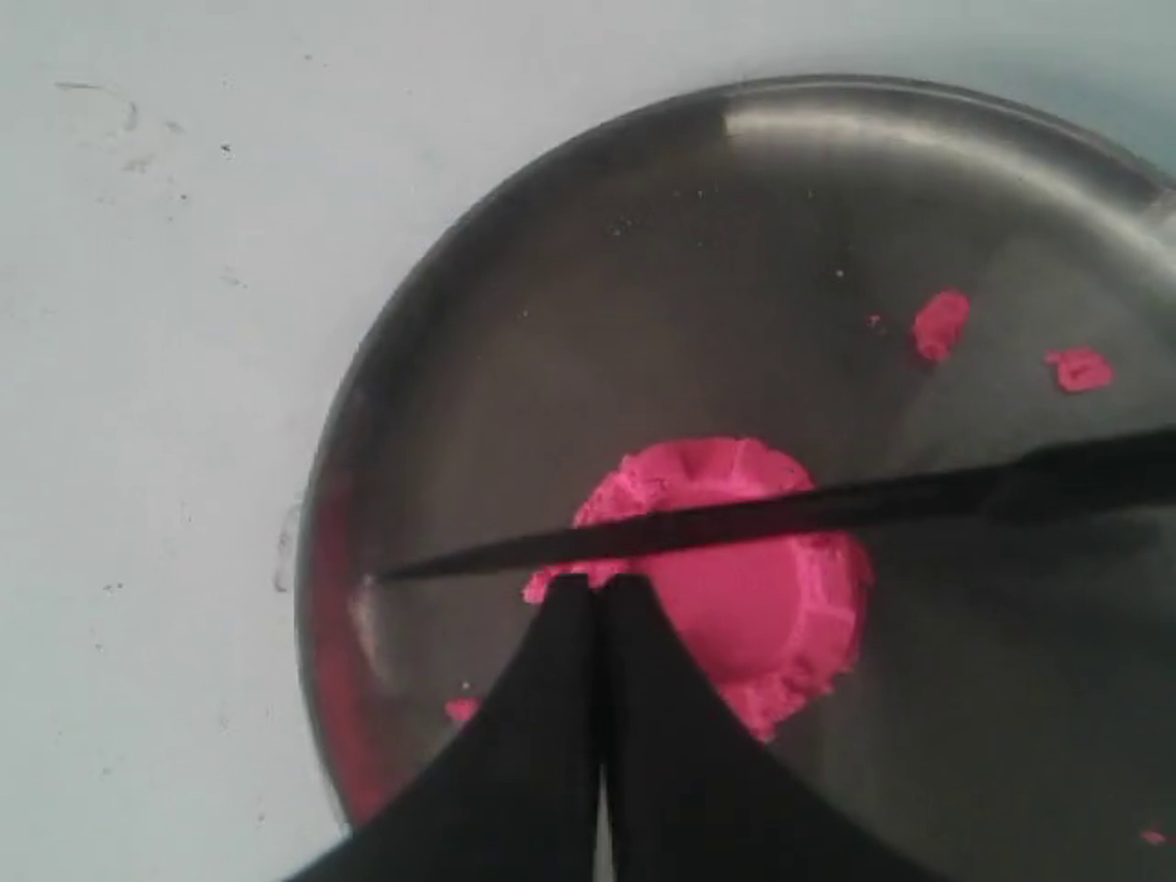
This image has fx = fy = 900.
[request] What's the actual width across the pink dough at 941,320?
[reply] 1.2 cm
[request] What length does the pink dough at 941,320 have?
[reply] 2.1 cm
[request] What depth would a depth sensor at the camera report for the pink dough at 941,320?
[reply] 24.3 cm
